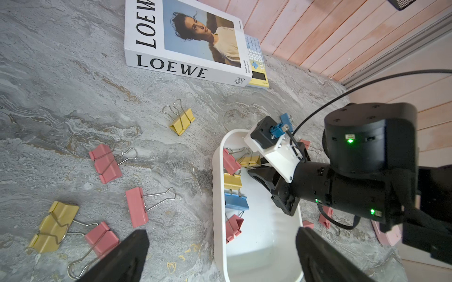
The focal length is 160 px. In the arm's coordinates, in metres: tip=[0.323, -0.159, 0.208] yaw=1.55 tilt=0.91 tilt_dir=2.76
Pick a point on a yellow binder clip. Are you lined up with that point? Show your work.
Yellow binder clip: pixel (182, 121)
Spot straight below the gripper: (172, 218)
Error right in the picture ~ -0.001 m
Error up in the picture ~ 0.157 m
Picture right, in the arm's axes = (cos(yaw), sin(yaw)) = (cos(1.55), sin(1.55)) = (0.021, 1.000)
Picture up, in the arm's axes = (-sin(yaw), cos(yaw)) = (-1.000, 0.021)
Move = error right * picture right + error up * picture up = -0.001 * (0.021, 1.000) + 0.157 * (-1.000, 0.021) = (-0.157, 0.002) m
New position = tip + move = (0.323, -0.159) + (-0.157, 0.002) = (0.166, -0.157) m
Length of the move = sqrt((-0.157)**2 + 0.002**2) = 0.157 m
Lined up (within 0.02 m)? 0.157 >= 0.02, so no
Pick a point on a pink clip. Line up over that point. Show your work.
Pink clip: pixel (231, 165)
Spot straight below the gripper: (172, 218)
Error right in the picture ~ 0.095 m
Error up in the picture ~ 0.086 m
Picture right, in the arm's axes = (cos(yaw), sin(yaw)) = (cos(1.55), sin(1.55)) = (0.021, 1.000)
Picture up, in the arm's axes = (-sin(yaw), cos(yaw)) = (-1.000, 0.021)
Move = error right * picture right + error up * picture up = 0.095 * (0.021, 1.000) + 0.086 * (-1.000, 0.021) = (-0.084, 0.097) m
New position = tip + move = (0.323, -0.159) + (-0.084, 0.097) = (0.239, -0.062) m
Length of the move = sqrt((-0.084)**2 + 0.097**2) = 0.128 m
Lined up already (within 0.02 m)? 0.128 >= 0.02, so no
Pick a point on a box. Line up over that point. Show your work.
Box: pixel (184, 38)
Spot straight below the gripper: (172, 218)
Error right in the picture ~ -0.018 m (measured parallel to the ground, though from here the point appears right of the landing spot)
Error up in the picture ~ 0.320 m
Picture right, in the arm's axes = (cos(yaw), sin(yaw)) = (cos(1.55), sin(1.55)) = (0.021, 1.000)
Picture up, in the arm's axes = (-sin(yaw), cos(yaw)) = (-1.000, 0.021)
Move = error right * picture right + error up * picture up = -0.018 * (0.021, 1.000) + 0.320 * (-1.000, 0.021) = (-0.320, -0.011) m
New position = tip + move = (0.323, -0.159) + (-0.320, -0.011) = (0.003, -0.170) m
Length of the move = sqrt((-0.320)**2 + (-0.011)**2) = 0.320 m
Lined up already (within 0.02 m)? 0.320 >= 0.02, so no
